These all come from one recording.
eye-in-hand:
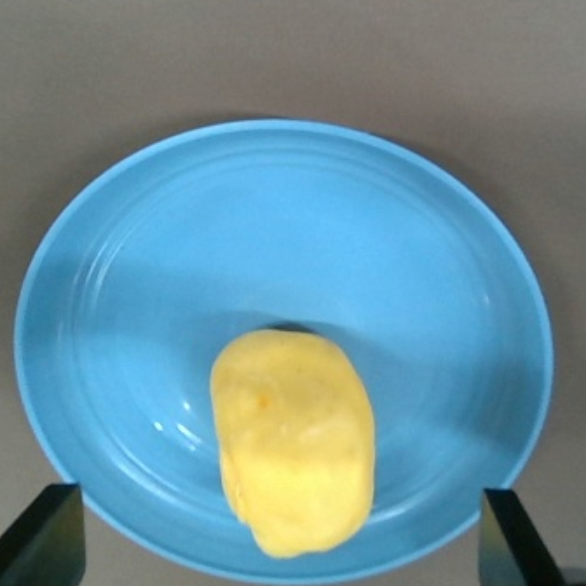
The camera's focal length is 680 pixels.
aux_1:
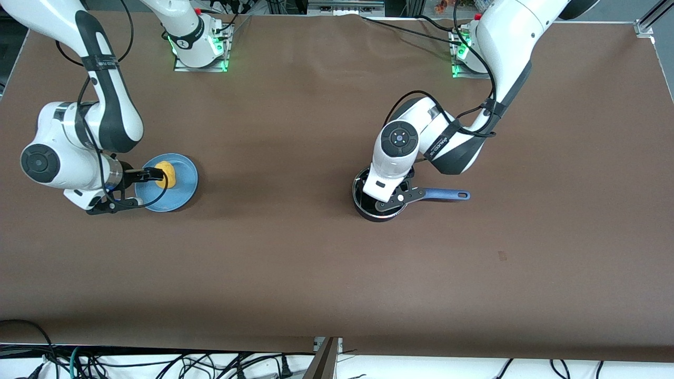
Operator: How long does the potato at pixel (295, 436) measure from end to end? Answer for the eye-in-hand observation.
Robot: Judging from the image, the potato at pixel (295, 436) is about 0.082 m long.
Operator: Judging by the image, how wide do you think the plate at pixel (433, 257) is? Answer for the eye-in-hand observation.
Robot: Side to side, the width of the plate at pixel (433, 257) is about 0.194 m.
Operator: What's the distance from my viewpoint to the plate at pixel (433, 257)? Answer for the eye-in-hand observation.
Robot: Relative to the camera, the plate at pixel (433, 257) sits at a depth of 0.245 m.
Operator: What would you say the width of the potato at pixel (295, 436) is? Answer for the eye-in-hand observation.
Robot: Edge to edge, the potato at pixel (295, 436) spans 0.056 m.
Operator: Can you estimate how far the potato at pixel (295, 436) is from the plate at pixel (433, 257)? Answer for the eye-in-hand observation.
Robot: Measured point to point, the plate at pixel (433, 257) and the potato at pixel (295, 436) are 0.080 m apart.
